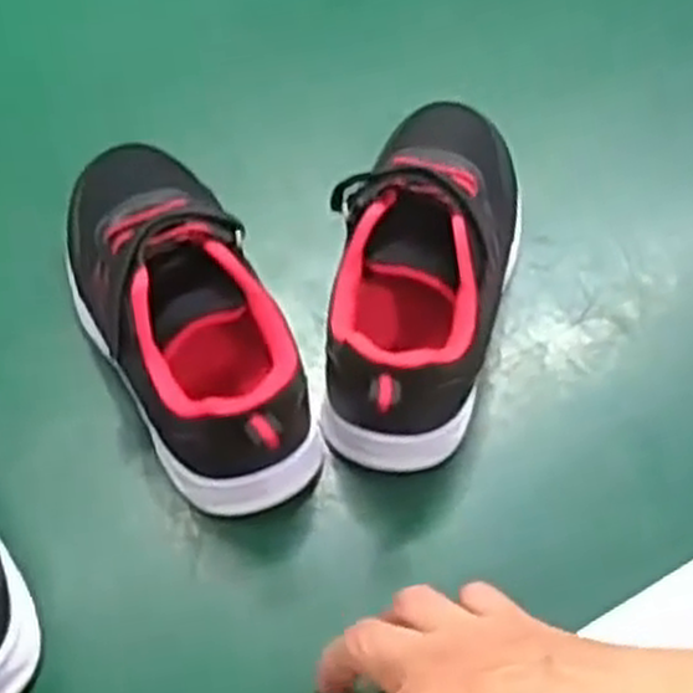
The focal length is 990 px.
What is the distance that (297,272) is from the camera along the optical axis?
1.706ft

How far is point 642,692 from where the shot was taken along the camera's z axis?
0.896 feet

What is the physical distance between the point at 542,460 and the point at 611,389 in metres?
0.05

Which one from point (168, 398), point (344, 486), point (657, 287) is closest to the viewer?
point (168, 398)

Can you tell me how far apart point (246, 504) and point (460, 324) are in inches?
4.86

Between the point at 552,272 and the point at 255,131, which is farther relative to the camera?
the point at 255,131

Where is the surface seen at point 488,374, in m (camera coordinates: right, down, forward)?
(0.068, 0.013, 0.474)

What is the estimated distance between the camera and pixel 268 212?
1.736ft

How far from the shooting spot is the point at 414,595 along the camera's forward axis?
0.37 meters

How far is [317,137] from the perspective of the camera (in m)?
0.56

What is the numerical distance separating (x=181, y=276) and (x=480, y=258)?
0.14 meters

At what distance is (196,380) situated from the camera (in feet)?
1.45

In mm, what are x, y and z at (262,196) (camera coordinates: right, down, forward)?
(-44, -80, 533)

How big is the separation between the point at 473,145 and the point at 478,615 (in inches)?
9.42

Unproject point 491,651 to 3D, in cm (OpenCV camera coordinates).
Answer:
(4.7, 10.0, 32.1)

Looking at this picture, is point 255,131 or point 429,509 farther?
point 255,131

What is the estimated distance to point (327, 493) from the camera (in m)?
0.45

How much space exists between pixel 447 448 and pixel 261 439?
4.00 inches

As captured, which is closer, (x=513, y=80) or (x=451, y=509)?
(x=451, y=509)

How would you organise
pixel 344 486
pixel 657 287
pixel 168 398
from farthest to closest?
pixel 657 287 > pixel 344 486 > pixel 168 398

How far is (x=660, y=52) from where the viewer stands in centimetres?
60.0

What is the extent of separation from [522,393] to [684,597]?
12.3cm

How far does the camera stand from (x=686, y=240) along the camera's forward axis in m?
0.51
